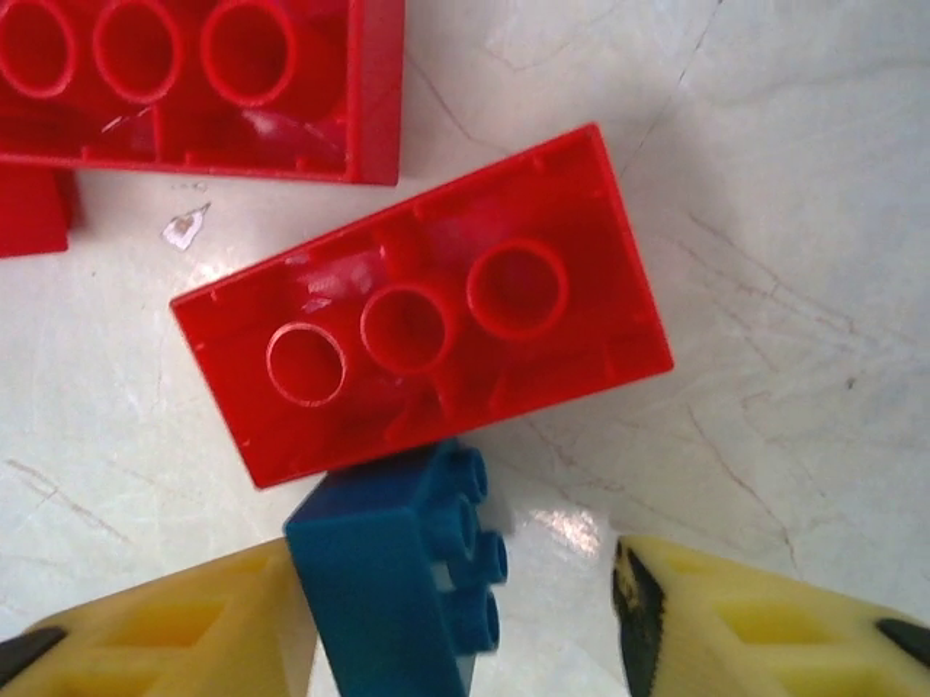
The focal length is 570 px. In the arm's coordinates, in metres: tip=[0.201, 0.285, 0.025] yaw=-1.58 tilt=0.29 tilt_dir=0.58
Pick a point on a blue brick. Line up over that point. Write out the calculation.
Blue brick: at (394, 583)
Where the gripper would land: (467, 565)
Error right in the image ≈ -0.008 m
Error up in the image ≈ 0.007 m (as if seen from straight overhead; perspective puts the point's pixel below the landing spot)
Image right, in the arm's axes = (cos(yaw), sin(yaw)) = (cos(-1.58), sin(-1.58)) = (-0.009, -1.000)
Image up, in the arm's axes = (-sin(yaw), cos(yaw)) = (1.000, -0.009)
Move = error right · image right + error up · image up = -0.008 · (-0.009, -1.000) + 0.007 · (1.000, -0.009) = (0.007, 0.008) m
New position = tip + move = (0.201, 0.285) + (0.007, 0.008) = (0.208, 0.293) m
Distance to move = √(0.007² + 0.008²) = 0.011 m
Already lined up (within 0.02 m)? 0.011 < 0.02, so yes
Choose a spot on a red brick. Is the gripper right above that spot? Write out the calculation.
Red brick: at (423, 327)
Where the gripper would land: (467, 565)
Error right in the image ≈ -0.006 m
Error up in the image ≈ 0.040 m
Image right, in the arm's axes = (cos(yaw), sin(yaw)) = (cos(-1.58), sin(-1.58)) = (-0.009, -1.000)
Image up, in the arm's axes = (-sin(yaw), cos(yaw)) = (1.000, -0.009)
Move = error right · image right + error up · image up = -0.006 · (-0.009, -1.000) + 0.040 · (1.000, -0.009) = (0.040, 0.006) m
New position = tip + move = (0.201, 0.285) + (0.040, 0.006) = (0.241, 0.291) m
Distance to move = √(0.040² + 0.006²) = 0.040 m
Lined up (within 0.02 m)? 0.040 ≥ 0.02, so no
